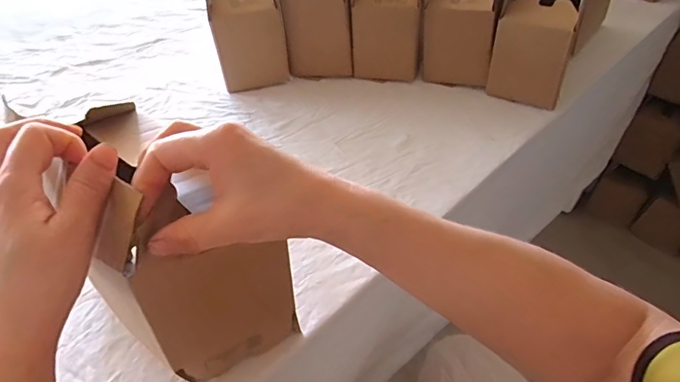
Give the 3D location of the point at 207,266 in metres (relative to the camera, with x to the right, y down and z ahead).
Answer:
(-0.088, 0.050, 0.306)

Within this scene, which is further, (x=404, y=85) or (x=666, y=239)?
(x=666, y=239)

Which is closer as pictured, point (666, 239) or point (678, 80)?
point (678, 80)

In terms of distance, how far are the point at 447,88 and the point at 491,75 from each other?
0.238ft

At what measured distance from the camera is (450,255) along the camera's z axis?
29.5 cm

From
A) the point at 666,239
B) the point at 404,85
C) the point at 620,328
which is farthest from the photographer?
the point at 666,239

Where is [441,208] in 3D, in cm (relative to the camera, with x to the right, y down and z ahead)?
(12.5, 2.0, 56.7)

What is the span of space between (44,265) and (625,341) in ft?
1.133

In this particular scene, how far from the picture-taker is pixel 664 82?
1099 mm

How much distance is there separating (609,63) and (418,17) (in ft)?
1.874

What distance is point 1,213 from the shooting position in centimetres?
24.5

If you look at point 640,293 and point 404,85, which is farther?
point 640,293

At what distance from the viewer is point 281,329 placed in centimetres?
41.4

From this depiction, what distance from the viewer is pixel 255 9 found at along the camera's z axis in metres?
0.689

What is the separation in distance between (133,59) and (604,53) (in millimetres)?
996

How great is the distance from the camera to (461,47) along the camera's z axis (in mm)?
729

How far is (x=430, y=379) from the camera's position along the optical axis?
72.1 cm

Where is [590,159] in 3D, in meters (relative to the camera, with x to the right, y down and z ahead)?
(0.630, -0.081, 1.156)

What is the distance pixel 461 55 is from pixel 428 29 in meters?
0.069

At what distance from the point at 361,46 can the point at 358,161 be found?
0.756ft

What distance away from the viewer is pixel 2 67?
0.810 metres

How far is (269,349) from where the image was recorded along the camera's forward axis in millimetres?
436

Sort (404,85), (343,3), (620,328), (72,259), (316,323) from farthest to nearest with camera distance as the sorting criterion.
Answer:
1. (404,85)
2. (343,3)
3. (316,323)
4. (620,328)
5. (72,259)
